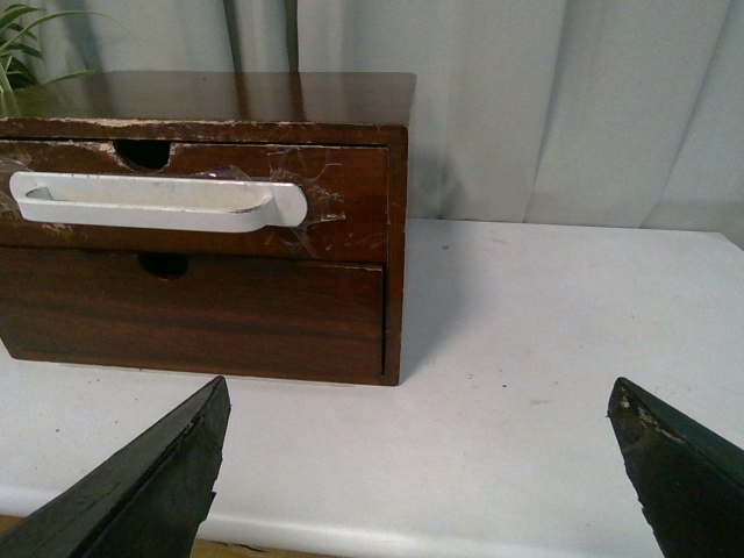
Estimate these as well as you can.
From the camera's viewpoint, the farther of the handle and the pale curtain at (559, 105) is the pale curtain.
A string stretched from the pale curtain to the handle at (158, 201) would measure 47 centimetres.
The longest side of the handle is approximately 19 centimetres.
